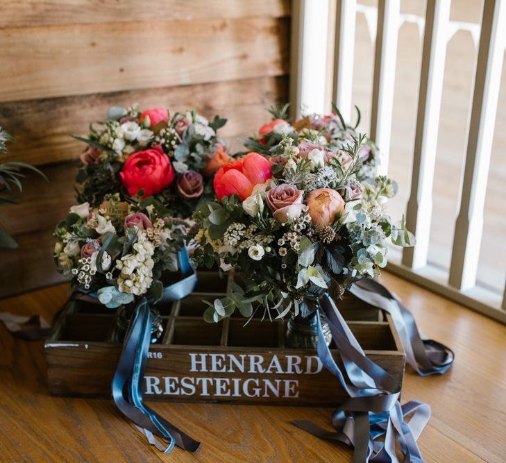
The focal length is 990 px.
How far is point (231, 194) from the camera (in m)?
1.340
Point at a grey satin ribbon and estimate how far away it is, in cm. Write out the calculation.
Location: (407, 330)
Edges: (361, 280), (444, 371)
Span in pixels = √((444 - 361)² + (371 - 280)²) = 123 px
Actual span ≈ 19.4 cm
Depth = focal length × actual span / span in pixels = 990 × 19.4 / 123 = 156.1 cm
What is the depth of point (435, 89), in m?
1.682
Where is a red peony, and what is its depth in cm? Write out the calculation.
Location: (241, 175)
Edges: (214, 190), (270, 162)
Span in pixels = √((270 - 214)² + (190 - 162)²) = 63 px
Actual span ≈ 8.4 cm
Depth = focal length × actual span / span in pixels = 990 × 8.4 / 63 = 132.0 cm
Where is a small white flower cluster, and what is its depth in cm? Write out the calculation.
Location: (137, 267)
Edges: (129, 293), (145, 233)
Span in pixels = √((145 - 129)² + (293 - 233)²) = 62 px
Actual span ≈ 8.6 cm
Depth = focal length × actual span / span in pixels = 990 × 8.6 / 62 = 137.3 cm
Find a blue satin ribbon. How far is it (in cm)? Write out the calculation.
Location: (137, 367)
Edges: (148, 441), (180, 250)
Span in pixels = √((180 - 148)² + (441 - 250)²) = 194 px
Actual span ≈ 27.6 cm
Depth = focal length × actual span / span in pixels = 990 × 27.6 / 194 = 140.8 cm
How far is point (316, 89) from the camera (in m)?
1.959
